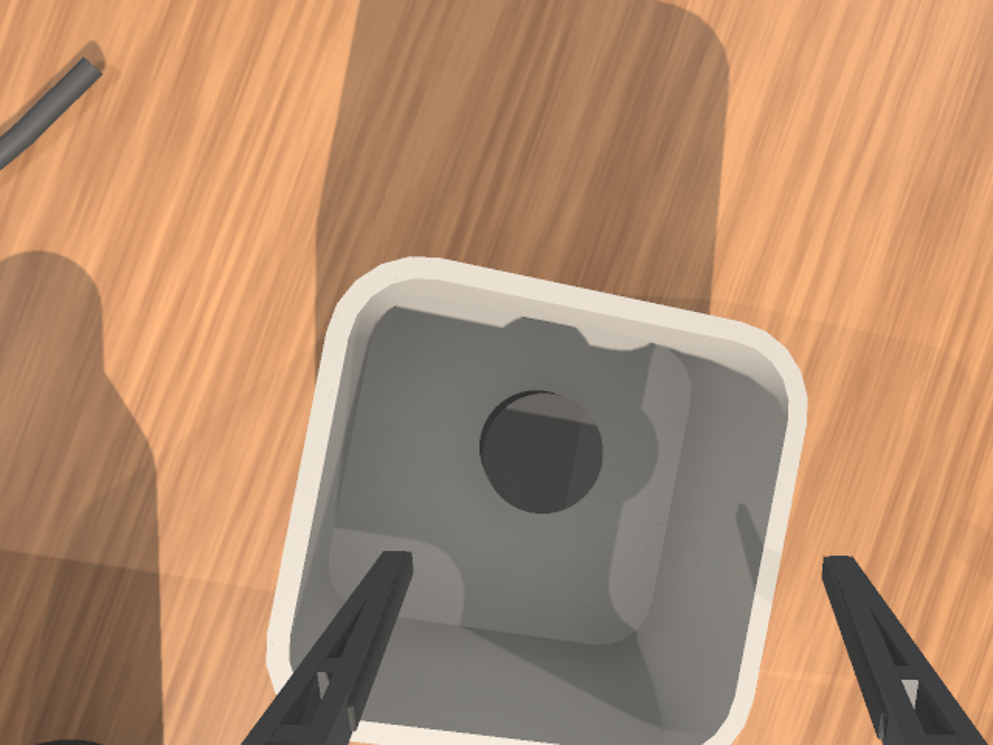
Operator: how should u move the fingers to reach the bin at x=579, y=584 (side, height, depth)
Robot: I'd say 0.011 meters to the left, 0.085 meters down and 0.120 meters forward.
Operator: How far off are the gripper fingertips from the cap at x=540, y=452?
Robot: Around 0.121 meters to the cap at x=540, y=452.
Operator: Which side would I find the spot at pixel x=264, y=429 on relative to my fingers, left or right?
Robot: Left!
